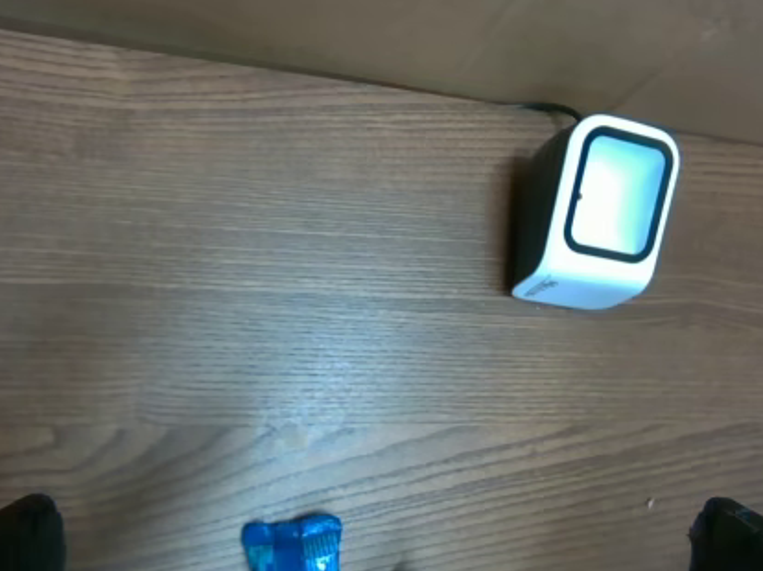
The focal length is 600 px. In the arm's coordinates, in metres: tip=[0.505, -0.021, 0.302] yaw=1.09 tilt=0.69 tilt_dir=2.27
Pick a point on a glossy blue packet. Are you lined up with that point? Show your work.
Glossy blue packet: at (290, 547)
Where the gripper would land, going straight down: (226, 449)
Error right in the picture ≈ 0.039 m
Error up in the picture ≈ -0.060 m
Picture right, in the arm's axes = (cos(yaw), sin(yaw)) = (cos(1.09), sin(1.09)) = (0.462, 0.887)
Picture up, in the arm's axes = (-sin(yaw), cos(yaw)) = (-0.887, 0.462)
Move = error right · picture right + error up · picture up = 0.039 · (0.462, 0.887) + (-0.060) · (-0.887, 0.462) = (0.071, 0.007) m
Target = tip + move = (0.505, -0.021) + (0.071, 0.007) = (0.576, -0.014) m
Distance to move = √(0.071² + 0.007²) = 0.071 m
Lined up (within 0.02 m)? 0.071 ≥ 0.02, so no
